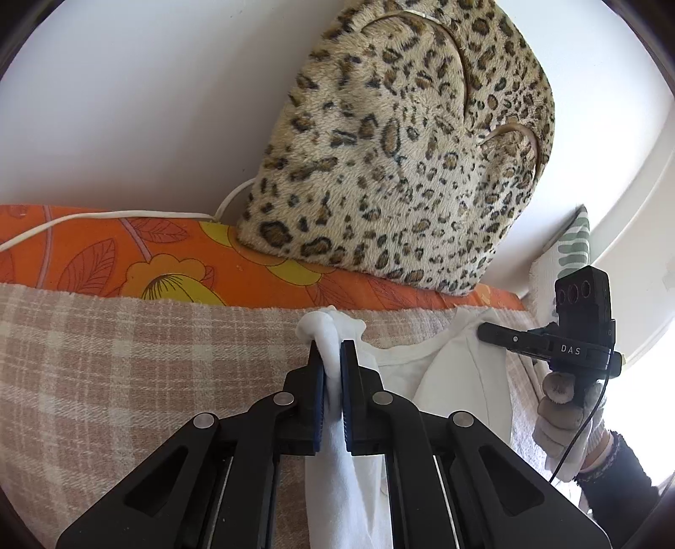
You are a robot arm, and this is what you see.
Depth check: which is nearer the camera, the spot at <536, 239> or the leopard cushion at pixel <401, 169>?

leopard cushion at pixel <401, 169>

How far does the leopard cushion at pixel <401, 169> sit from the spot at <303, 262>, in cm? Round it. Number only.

12

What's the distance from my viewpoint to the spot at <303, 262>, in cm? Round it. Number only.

23

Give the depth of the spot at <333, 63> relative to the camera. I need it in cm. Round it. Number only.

14

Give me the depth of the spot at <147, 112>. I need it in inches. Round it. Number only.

6

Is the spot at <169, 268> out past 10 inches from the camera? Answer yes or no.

No.

